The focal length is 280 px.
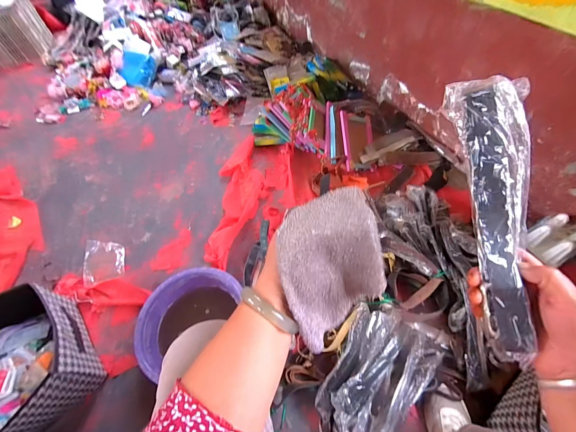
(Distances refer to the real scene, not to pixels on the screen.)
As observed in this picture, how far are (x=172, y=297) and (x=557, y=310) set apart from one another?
810 mm

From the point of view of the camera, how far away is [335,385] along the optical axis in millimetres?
654

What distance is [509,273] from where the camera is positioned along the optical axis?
0.282 metres

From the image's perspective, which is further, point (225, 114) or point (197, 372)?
point (225, 114)

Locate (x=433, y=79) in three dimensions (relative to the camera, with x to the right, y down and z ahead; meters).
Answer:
(0.533, -0.499, 1.035)

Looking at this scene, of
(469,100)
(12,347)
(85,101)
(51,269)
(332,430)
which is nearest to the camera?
(469,100)

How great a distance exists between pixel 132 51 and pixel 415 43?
144.7 cm

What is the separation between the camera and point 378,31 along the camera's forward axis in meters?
1.174

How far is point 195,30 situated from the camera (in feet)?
6.023

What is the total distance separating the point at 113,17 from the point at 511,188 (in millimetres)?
2211

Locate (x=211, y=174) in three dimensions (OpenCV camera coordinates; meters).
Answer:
(-0.323, -0.174, 1.193)

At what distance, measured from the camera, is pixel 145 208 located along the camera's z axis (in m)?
1.103

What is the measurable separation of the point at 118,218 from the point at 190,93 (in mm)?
818

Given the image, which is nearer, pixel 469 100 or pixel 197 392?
pixel 197 392

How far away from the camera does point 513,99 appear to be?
11.21 inches

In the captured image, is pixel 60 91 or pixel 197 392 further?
pixel 60 91

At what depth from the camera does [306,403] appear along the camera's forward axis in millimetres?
703

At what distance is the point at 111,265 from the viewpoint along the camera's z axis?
0.942 meters

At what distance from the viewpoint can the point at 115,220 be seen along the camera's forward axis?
1065 mm

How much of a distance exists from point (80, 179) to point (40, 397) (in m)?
0.870

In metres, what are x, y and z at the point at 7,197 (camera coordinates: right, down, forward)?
(-1.133, -0.075, 1.139)

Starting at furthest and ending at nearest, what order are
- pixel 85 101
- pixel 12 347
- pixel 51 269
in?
pixel 85 101 → pixel 51 269 → pixel 12 347

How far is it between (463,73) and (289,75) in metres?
0.739
